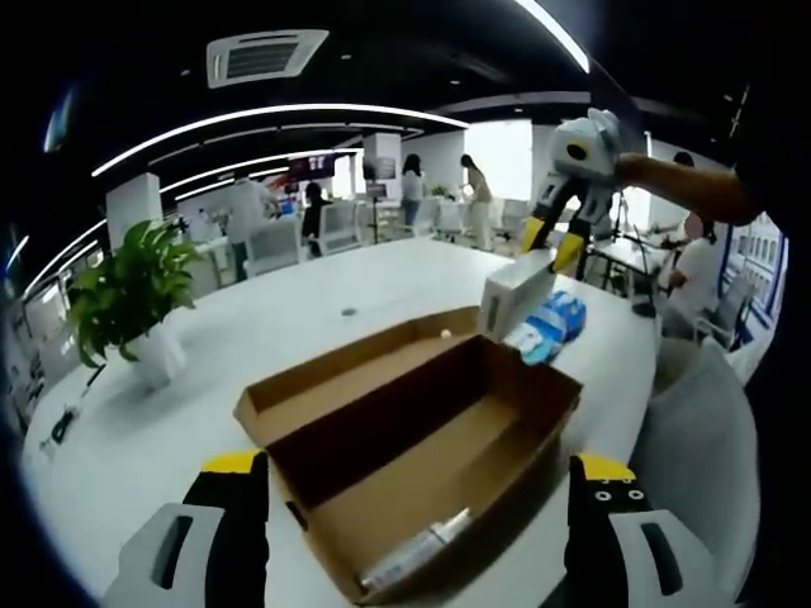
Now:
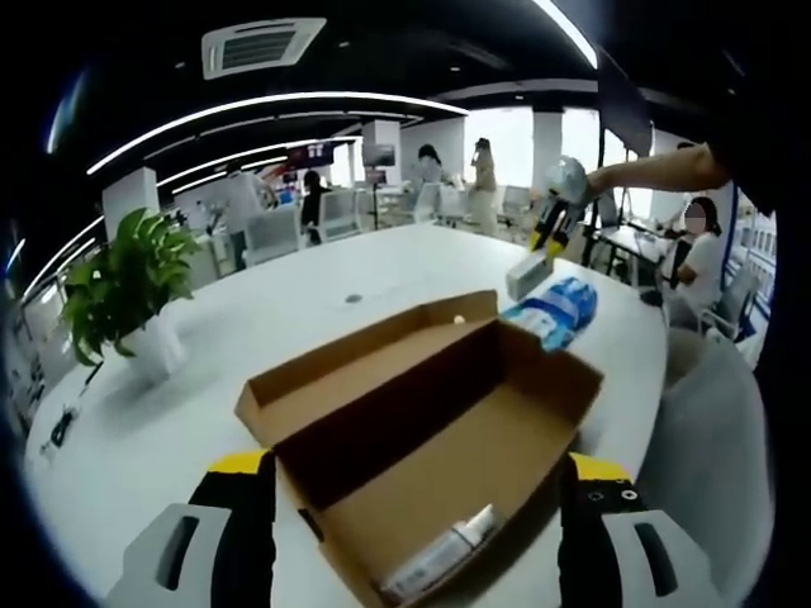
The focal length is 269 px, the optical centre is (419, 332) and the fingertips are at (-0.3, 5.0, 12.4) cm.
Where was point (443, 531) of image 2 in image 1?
[421, 531]
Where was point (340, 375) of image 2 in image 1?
[334, 383]
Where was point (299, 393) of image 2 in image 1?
[295, 400]
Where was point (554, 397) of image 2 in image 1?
[533, 407]
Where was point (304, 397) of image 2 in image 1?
[299, 403]
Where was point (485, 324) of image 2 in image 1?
[469, 339]
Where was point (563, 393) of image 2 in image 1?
[542, 403]
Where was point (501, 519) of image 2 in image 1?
[476, 522]
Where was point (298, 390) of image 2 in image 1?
[294, 397]
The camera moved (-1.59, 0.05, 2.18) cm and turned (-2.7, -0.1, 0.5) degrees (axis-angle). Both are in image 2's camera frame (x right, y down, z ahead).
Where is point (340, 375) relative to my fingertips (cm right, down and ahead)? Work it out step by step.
Match in image 1: (334, 383)
Lens distortion: small
Corrected for the turn = (334, 383) rotated by (2.7, 0.1, -0.5) degrees = (336, 371)
Parallax in x = 336 - 340 = -4 px, too small to triangulate
Estimated depth: about 34.0 cm
Right of the camera: about -10.4 cm
Down from the camera: about 5.7 cm
From the fingertips = (right, down, depth) - fingertips = (-10.4, 5.7, 34.0) - (-0.3, 5.0, 12.4) = (-10.1, 0.7, 21.6) cm
Would closing now pinch that exact spot? no
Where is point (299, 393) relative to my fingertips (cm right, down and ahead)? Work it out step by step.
Match in image 1: (295, 400)
Lens distortion: small
Corrected for the turn = (295, 400) rotated by (2.7, 0.1, -0.5) degrees = (297, 388)
Parallax in y = 388 - 393 = -5 px, too small to triangulate
Estimated depth: about 31.4 cm
Right of the camera: about -15.4 cm
Down from the camera: about 7.8 cm
From the fingertips = (right, down, depth) - fingertips = (-15.4, 7.8, 31.4) - (-0.3, 5.0, 12.4) = (-15.1, 2.8, 19.0) cm
Would closing now pinch that exact spot? no
